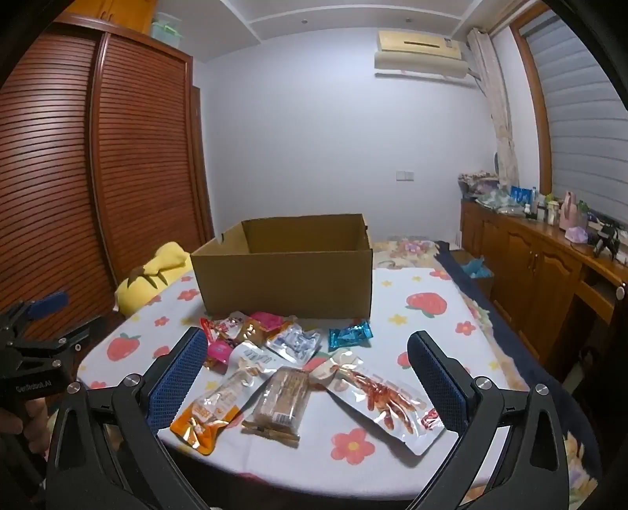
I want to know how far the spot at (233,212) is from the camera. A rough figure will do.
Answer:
approximately 240cm
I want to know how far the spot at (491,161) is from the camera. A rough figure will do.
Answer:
approximately 171cm
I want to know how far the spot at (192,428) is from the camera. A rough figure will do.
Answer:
approximately 19cm
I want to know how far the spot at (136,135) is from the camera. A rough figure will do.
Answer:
approximately 79cm
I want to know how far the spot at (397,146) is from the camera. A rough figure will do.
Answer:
approximately 189cm
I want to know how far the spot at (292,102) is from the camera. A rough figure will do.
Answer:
approximately 189cm
